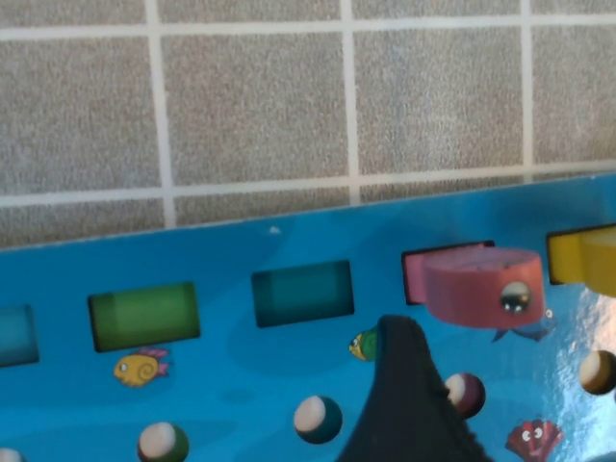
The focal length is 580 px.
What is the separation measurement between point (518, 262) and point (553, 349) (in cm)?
5.1

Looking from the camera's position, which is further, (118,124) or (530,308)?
(118,124)

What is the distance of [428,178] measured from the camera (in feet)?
0.52

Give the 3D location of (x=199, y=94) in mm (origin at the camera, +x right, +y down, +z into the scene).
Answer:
(-28, -37, 151)

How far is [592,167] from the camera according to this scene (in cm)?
16.5

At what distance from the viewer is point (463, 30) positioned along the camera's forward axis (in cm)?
15.9

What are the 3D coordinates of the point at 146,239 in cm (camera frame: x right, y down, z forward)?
(-4.0, 0.0, 14.4)

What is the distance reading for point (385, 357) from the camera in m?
0.09

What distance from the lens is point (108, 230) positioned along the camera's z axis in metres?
0.15

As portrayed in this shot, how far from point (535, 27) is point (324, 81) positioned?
0.06m

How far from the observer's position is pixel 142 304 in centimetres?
14.7

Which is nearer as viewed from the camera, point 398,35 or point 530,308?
point 530,308

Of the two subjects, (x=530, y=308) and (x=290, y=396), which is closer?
(x=530, y=308)

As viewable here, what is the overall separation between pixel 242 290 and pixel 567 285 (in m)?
0.09

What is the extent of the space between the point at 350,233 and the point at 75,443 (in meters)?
0.09

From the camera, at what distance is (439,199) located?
0.501 ft

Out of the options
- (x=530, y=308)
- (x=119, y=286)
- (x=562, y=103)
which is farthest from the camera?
(x=562, y=103)

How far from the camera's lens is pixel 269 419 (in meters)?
0.15

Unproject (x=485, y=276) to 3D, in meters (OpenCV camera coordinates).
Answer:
(0.036, 0.008, 0.119)

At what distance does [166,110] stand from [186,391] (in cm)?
7.1

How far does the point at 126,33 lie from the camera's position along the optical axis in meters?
0.15

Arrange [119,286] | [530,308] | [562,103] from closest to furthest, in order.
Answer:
[530,308], [119,286], [562,103]

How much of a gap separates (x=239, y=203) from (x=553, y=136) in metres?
0.09
